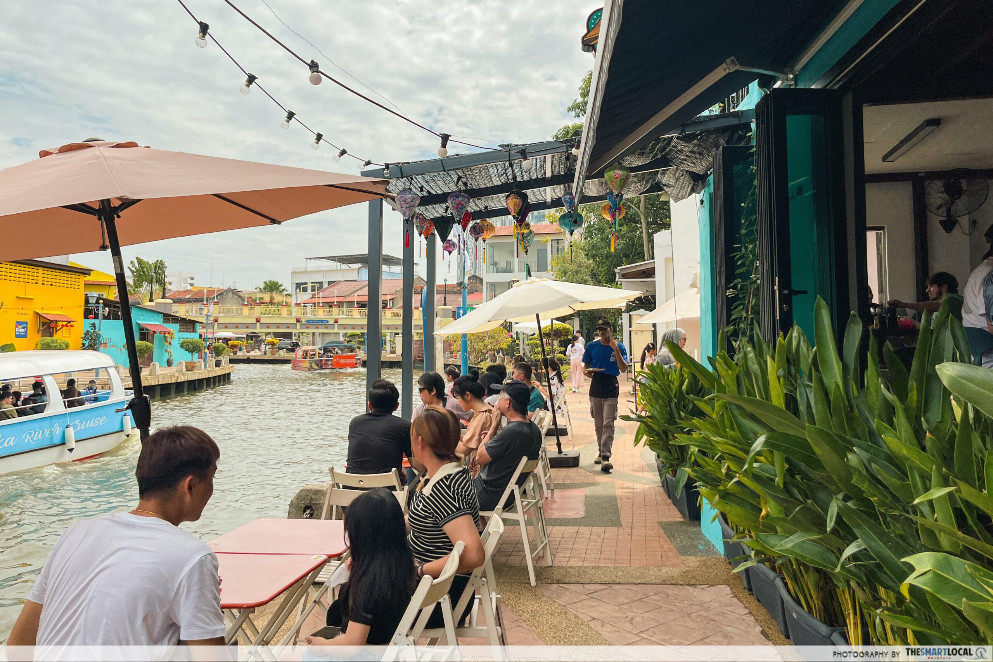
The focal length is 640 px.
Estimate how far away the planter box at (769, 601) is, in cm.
296.5
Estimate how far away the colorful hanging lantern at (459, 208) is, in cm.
680.9
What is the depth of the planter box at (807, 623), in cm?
241.4
